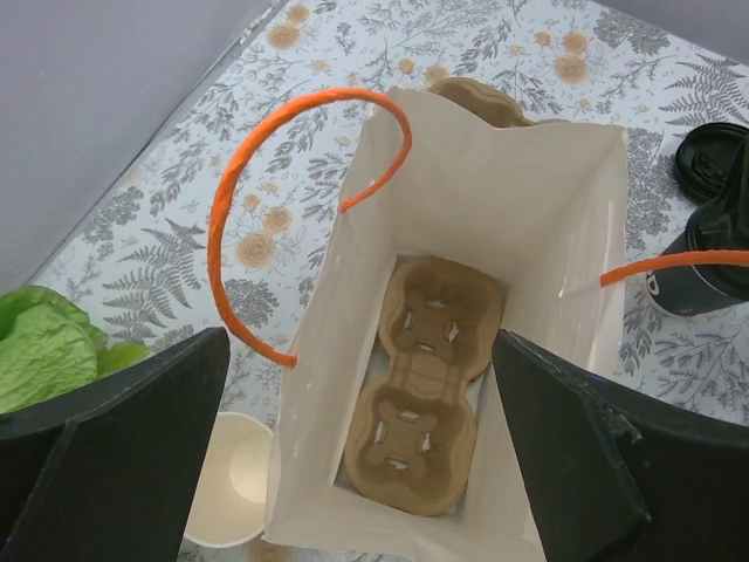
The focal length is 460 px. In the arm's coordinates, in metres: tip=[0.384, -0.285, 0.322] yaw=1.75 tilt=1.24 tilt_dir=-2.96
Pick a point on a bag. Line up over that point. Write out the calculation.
Bag: at (521, 204)
Where the gripper would land: (370, 412)
Offset right in the picture ≈ 0.094 m
Offset up in the picture ≈ 0.107 m
Picture right, in the arm's axes = (cos(yaw), sin(yaw)) = (cos(1.75), sin(1.75)) = (-0.178, 0.984)
Picture up, in the arm's axes = (-sin(yaw), cos(yaw)) = (-0.984, -0.178)
Move = offset right * picture right + offset up * picture up = 0.094 * (-0.178, 0.984) + 0.107 * (-0.984, -0.178) = (-0.122, 0.073) m
Goal = tip + move = (0.384, -0.285) + (-0.122, 0.073) = (0.262, -0.212) m
Length of the move = sqrt((-0.122)^2 + 0.073^2) = 0.142 m
Lined up before moving (within 0.02 m)? 0.142 >= 0.02, so no
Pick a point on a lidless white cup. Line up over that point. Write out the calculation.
Lidless white cup: at (227, 512)
Where the gripper would land: (370, 412)
Offset right in the picture ≈ -0.106 m
Offset up in the picture ≈ -0.074 m
Picture right, in the arm's axes = (cos(yaw), sin(yaw)) = (cos(1.75), sin(1.75)) = (-0.178, 0.984)
Picture up, in the arm's axes = (-sin(yaw), cos(yaw)) = (-0.984, -0.178)
Move = offset right * picture right + offset up * picture up = -0.106 * (-0.178, 0.984) + (-0.074) * (-0.984, -0.178) = (0.092, -0.091) m
Goal = tip + move = (0.384, -0.285) + (0.092, -0.091) = (0.476, -0.376) m
Length of the move = sqrt(0.092^2 + (-0.091)^2) = 0.129 m
Lined up before moving (within 0.02 m)? 0.129 >= 0.02, so no
